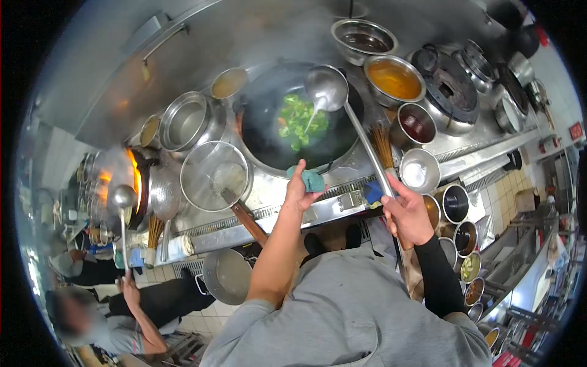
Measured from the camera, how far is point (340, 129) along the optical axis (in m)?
0.664

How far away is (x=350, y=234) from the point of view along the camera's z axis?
4.717 ft

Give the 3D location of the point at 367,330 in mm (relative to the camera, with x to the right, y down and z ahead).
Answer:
(85, 183, 192)

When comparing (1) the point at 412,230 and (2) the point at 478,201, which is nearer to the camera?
(1) the point at 412,230

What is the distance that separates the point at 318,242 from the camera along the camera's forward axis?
1.465m

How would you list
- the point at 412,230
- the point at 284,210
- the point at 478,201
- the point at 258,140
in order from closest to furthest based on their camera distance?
the point at 412,230
the point at 284,210
the point at 258,140
the point at 478,201

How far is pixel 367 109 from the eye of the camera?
784mm

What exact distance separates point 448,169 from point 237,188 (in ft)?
3.097

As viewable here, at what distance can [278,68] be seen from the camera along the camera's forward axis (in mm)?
661

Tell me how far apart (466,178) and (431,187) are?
52.0cm

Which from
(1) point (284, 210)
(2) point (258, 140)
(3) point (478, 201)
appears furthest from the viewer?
(3) point (478, 201)

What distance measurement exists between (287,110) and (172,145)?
0.634 meters

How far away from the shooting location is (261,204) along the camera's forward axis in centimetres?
77.6

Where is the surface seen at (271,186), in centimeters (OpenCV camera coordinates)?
(-13.6, -2.5, 78.9)

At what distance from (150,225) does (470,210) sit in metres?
2.135

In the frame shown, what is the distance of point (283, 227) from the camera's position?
452 mm

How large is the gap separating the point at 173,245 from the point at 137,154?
24.04 inches

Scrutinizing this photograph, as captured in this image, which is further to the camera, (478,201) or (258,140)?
(478,201)

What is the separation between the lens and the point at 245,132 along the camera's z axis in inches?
26.07

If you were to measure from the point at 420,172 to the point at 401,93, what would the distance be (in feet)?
1.178

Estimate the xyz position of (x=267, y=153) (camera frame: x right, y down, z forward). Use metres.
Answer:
(-0.129, -0.143, 0.661)

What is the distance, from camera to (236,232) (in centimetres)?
70.6

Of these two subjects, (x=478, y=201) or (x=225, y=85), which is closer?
(x=225, y=85)
